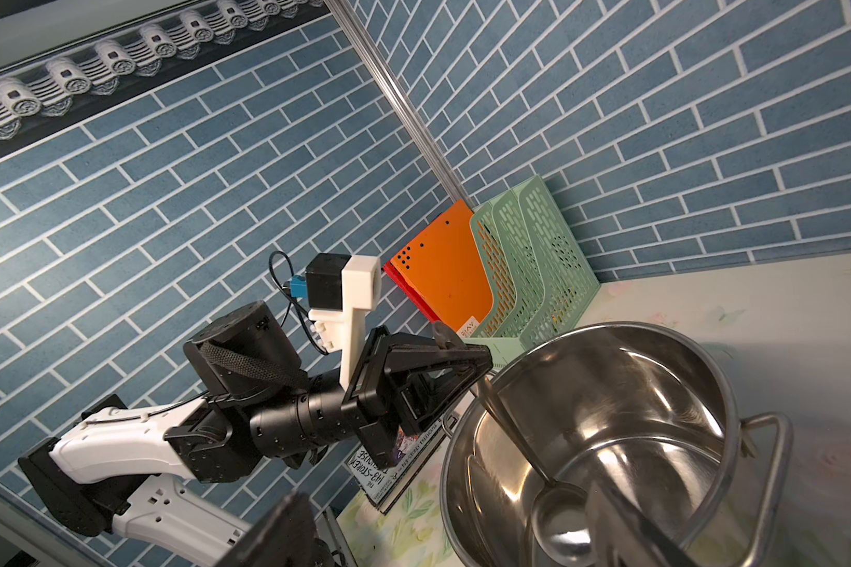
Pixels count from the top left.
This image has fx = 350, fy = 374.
[INFO] gap fingertips the pot seen at (637,389): 381 mm.
